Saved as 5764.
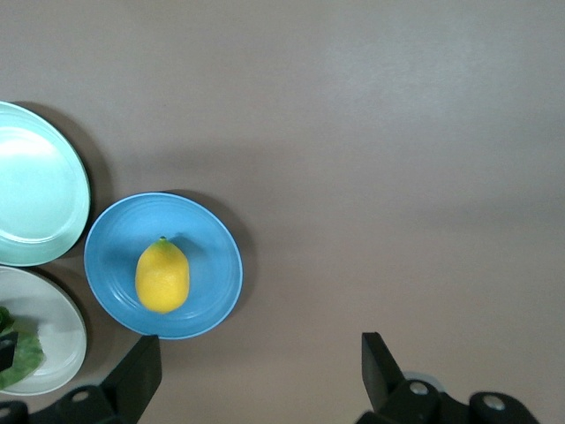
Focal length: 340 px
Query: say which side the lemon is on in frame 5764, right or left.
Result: left
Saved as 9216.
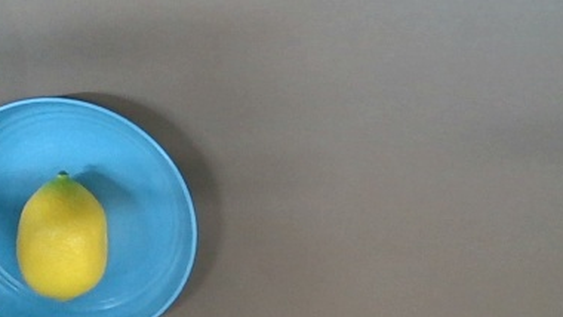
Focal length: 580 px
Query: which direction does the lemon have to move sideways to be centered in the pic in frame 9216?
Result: right
